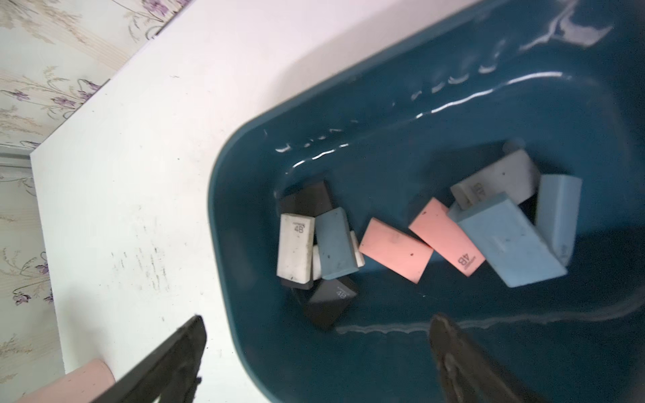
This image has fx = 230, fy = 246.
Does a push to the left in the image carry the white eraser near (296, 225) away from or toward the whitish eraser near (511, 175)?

Away from.

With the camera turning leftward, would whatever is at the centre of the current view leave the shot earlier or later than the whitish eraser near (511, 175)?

Later.

